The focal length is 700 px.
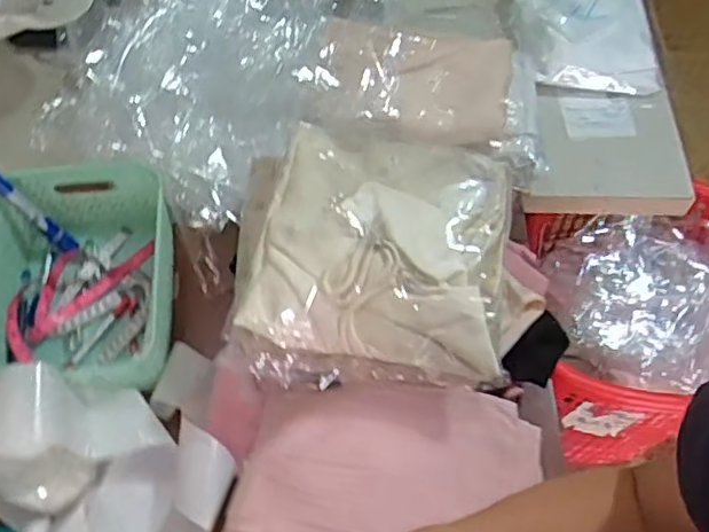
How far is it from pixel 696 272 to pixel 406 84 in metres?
0.63

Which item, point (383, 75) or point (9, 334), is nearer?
point (9, 334)

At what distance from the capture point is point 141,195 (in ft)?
2.80

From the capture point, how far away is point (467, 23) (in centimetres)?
93.5

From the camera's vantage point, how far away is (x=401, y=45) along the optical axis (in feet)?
3.03

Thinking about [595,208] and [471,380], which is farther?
[595,208]

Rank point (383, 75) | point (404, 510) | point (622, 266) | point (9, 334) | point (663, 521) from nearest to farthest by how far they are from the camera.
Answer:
1. point (663, 521)
2. point (404, 510)
3. point (9, 334)
4. point (383, 75)
5. point (622, 266)

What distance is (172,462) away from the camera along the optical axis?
0.73m

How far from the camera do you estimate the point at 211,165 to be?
0.83 metres

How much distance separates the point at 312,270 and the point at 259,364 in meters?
0.10

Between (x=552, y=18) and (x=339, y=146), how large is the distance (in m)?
0.51

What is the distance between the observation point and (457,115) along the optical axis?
0.89 meters

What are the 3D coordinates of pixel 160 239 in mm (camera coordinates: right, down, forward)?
(-220, -31, 811)

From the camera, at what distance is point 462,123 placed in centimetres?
88.8

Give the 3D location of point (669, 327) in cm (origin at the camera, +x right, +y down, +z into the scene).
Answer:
(52.1, 10.1, 114.8)

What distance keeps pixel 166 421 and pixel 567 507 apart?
1.519ft

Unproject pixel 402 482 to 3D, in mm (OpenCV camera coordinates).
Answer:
(45, 203, 662)

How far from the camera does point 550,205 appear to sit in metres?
0.98

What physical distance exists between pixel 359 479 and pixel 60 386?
301 mm

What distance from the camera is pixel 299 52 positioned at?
92.1 centimetres

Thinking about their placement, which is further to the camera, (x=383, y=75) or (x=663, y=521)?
(x=383, y=75)

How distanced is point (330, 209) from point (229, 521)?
30.2 centimetres

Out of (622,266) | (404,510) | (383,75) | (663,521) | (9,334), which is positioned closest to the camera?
(663,521)
